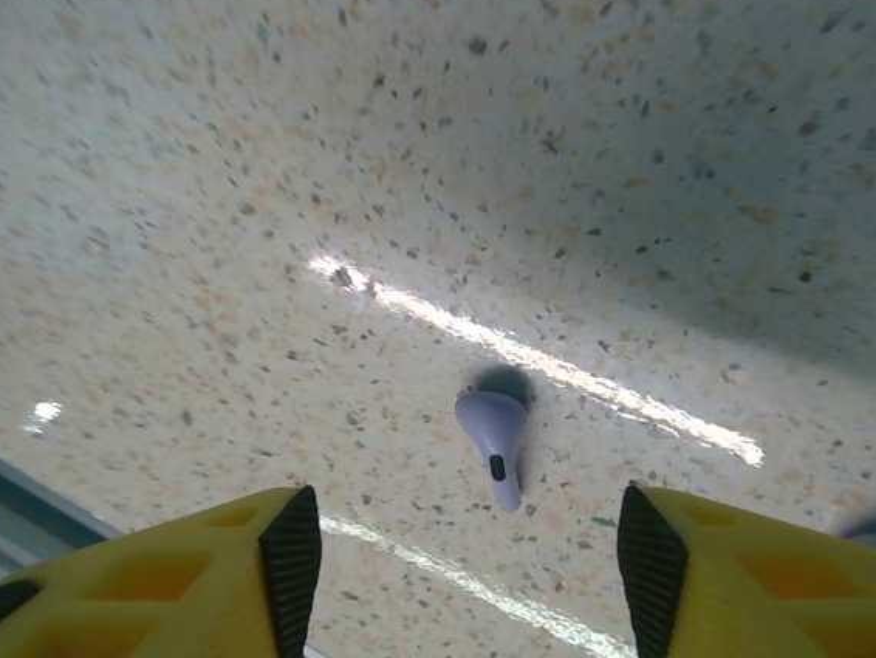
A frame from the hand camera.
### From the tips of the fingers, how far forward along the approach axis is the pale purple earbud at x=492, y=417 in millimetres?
About 39 millimetres.

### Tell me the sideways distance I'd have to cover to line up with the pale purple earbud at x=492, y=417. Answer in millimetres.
6 millimetres to the right.

